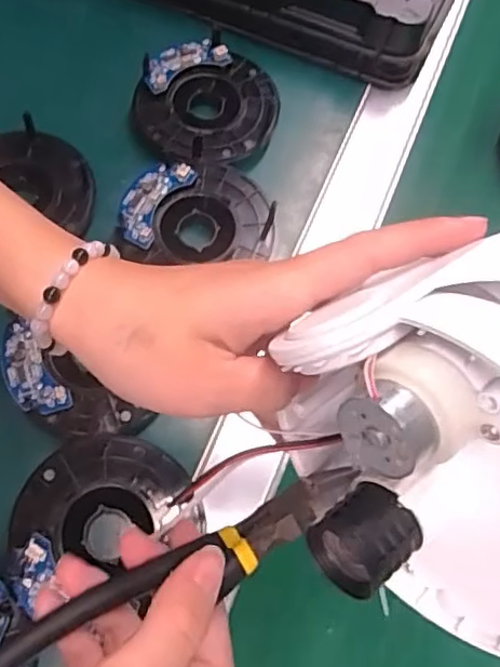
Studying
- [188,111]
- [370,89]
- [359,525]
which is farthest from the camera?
[370,89]

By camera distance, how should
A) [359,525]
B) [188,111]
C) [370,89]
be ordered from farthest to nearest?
[370,89] > [188,111] > [359,525]

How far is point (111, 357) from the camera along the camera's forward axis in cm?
19.9

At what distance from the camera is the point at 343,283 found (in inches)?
8.06

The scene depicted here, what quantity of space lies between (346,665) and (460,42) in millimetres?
503

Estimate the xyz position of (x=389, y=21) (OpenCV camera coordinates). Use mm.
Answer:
(96, -221, 444)

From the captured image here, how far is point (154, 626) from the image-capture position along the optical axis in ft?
0.612

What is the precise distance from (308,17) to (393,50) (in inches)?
2.61

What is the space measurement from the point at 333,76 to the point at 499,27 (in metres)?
0.189

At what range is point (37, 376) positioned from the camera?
349 millimetres

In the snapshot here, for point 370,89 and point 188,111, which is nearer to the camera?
point 188,111

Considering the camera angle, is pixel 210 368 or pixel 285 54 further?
pixel 285 54

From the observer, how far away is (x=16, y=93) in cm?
45.9

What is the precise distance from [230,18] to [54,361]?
305mm

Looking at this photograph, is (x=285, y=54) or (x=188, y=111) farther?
(x=285, y=54)

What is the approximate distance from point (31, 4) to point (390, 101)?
0.299m

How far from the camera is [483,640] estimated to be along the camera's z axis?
22.2 cm

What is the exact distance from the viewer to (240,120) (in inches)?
17.38

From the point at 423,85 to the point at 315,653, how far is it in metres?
0.405

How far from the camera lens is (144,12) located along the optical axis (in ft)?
1.573

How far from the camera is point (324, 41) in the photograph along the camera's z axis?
1.539ft

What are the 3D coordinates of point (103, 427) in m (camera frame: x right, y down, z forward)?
(-0.085, 0.053, 0.355)

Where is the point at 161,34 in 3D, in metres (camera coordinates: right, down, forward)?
(-0.069, -0.231, 0.462)
